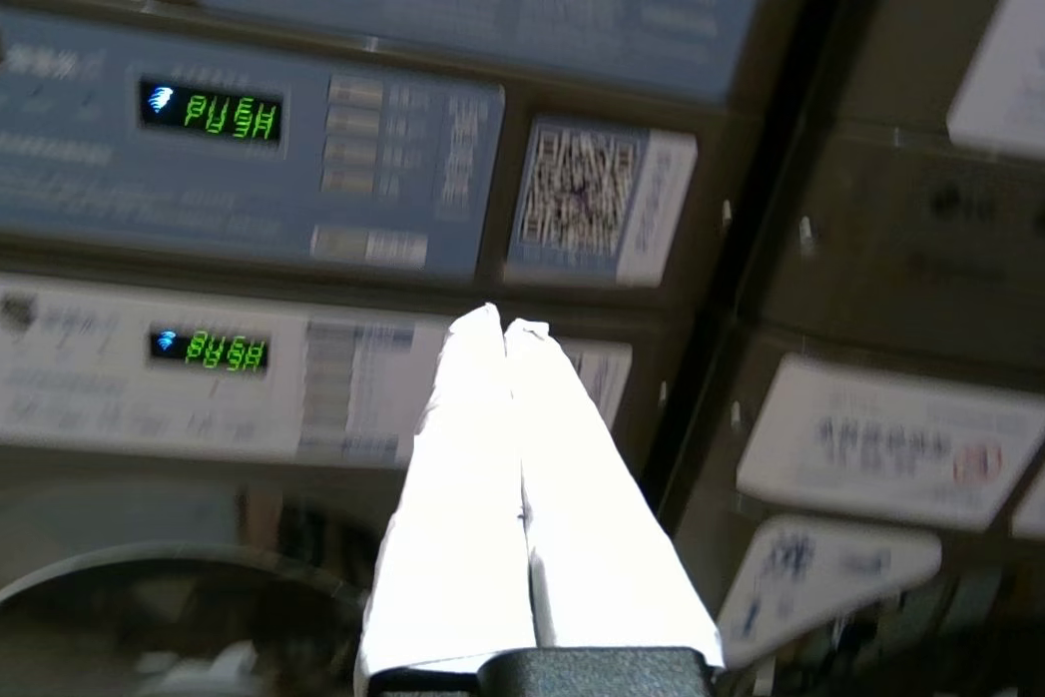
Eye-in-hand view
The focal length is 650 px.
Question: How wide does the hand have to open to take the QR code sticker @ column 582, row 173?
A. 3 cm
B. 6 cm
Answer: B. 6 cm

